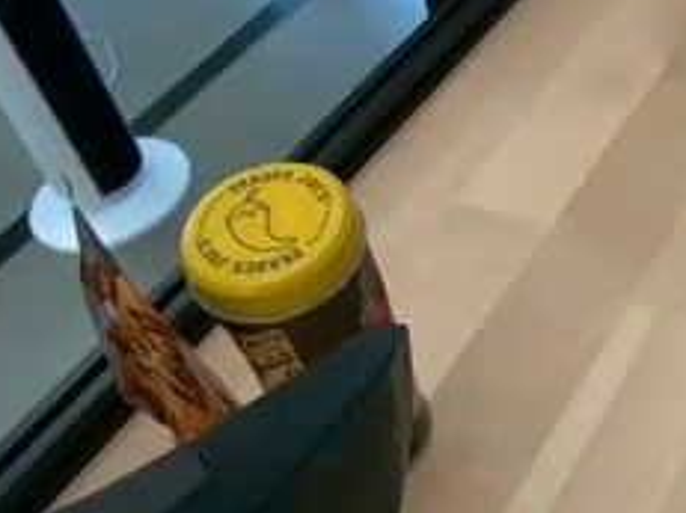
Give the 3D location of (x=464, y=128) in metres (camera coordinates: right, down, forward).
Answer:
(0.058, -0.060, 0.449)

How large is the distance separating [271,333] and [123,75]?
2.03 meters

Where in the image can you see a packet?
[147, 345]

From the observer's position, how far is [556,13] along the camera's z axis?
497mm

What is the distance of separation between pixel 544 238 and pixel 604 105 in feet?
0.29

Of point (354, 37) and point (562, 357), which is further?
point (354, 37)

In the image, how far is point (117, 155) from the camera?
1774mm

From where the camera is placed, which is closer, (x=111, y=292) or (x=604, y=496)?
(x=111, y=292)

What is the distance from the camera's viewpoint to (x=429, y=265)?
396 millimetres

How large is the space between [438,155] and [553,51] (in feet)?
0.30

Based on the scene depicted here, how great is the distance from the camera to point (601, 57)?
46.1cm

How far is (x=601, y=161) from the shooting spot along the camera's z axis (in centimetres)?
41.1

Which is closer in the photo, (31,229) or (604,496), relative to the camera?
(604,496)

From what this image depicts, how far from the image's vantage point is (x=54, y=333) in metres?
1.69

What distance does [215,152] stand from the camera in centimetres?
192.8

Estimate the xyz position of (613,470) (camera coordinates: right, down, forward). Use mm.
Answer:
(90, 71, 311)

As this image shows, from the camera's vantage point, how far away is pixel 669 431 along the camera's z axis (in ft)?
1.03

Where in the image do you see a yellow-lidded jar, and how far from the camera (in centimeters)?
[271,253], 26.3 centimeters

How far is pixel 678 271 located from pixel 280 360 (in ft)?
0.55
